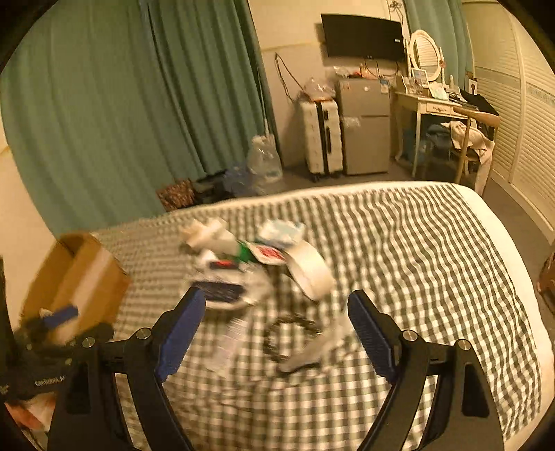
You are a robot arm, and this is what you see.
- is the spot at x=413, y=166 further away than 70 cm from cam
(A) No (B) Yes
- B
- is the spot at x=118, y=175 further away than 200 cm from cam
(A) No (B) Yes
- A
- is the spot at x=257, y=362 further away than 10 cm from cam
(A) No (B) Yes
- B
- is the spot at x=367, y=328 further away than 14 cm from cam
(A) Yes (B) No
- B
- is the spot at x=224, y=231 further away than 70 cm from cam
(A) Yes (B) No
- B
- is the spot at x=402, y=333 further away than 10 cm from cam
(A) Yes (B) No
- B
